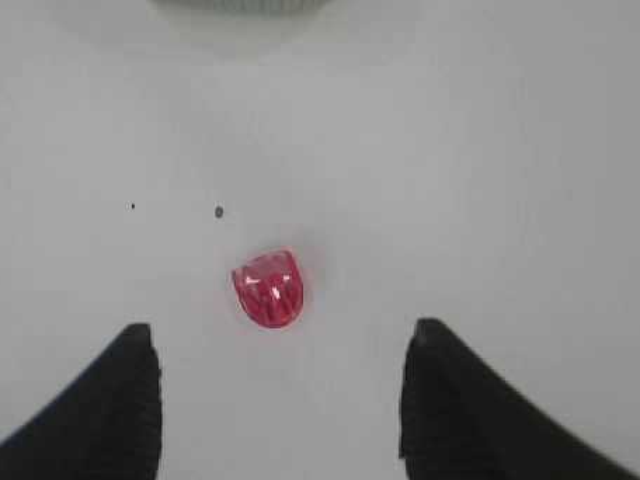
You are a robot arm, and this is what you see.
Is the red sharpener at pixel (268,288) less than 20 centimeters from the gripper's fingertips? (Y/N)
N

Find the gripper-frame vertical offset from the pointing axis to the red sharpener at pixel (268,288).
13.1 centimeters down

